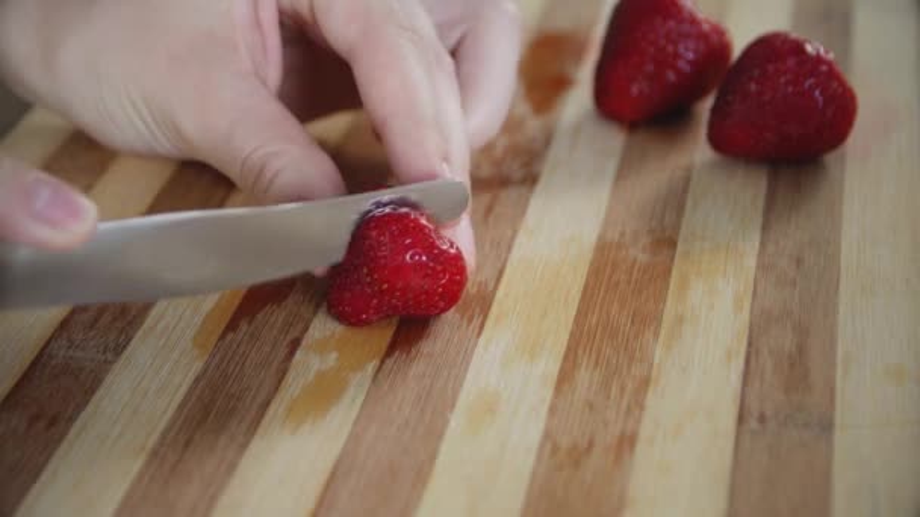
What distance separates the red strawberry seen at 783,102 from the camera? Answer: 14.9 inches
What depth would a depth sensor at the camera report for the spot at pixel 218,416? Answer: 13.1 inches
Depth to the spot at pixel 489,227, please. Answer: 14.7 inches
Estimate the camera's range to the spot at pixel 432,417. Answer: 13.0 inches
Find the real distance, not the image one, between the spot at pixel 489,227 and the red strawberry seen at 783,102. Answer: 3.1 inches
